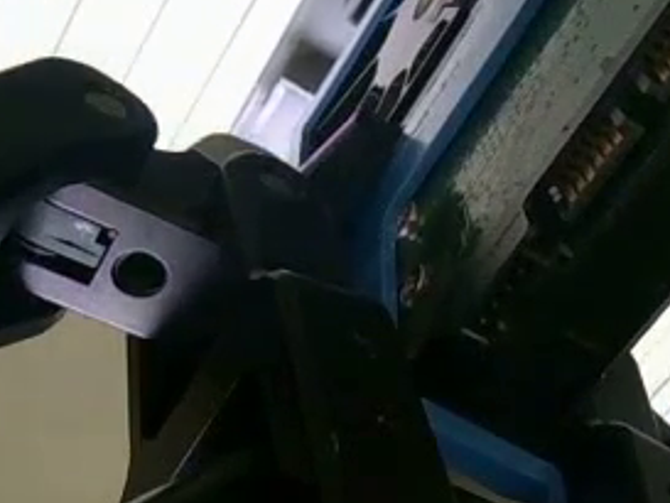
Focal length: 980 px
- the spot at 499,148 z-depth (millimetres): 119
- nearer of the spot at 420,472 and the spot at 207,307: spot at 420,472
- distance from the spot at 420,472 to the spot at 646,38 (millimetres): 52
- the spot at 278,303 camera distance (millimetres): 94
- the spot at 168,180 depth from viewpoint (millimetres): 120
- the spot at 646,38 distance to camera (millimetres): 101
- the spot at 168,180 ↔ the spot at 207,307 distance (millimetres): 17
- the spot at 523,226 distance to camera (millimetres): 108
